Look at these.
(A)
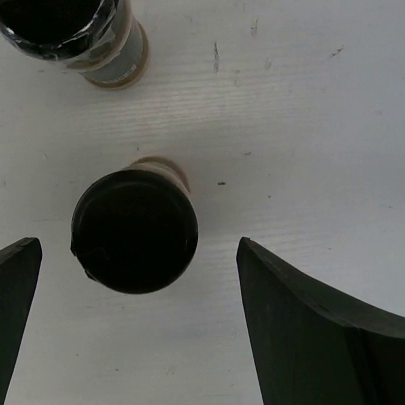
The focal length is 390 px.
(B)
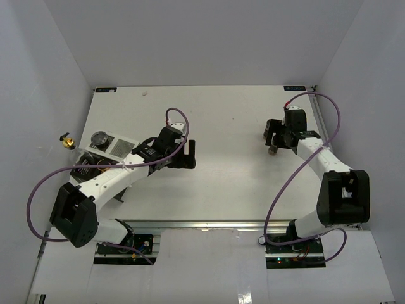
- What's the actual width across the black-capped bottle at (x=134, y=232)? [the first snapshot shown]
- ~0.040 meters
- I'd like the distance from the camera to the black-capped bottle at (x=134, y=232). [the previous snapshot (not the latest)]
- ~0.121 meters
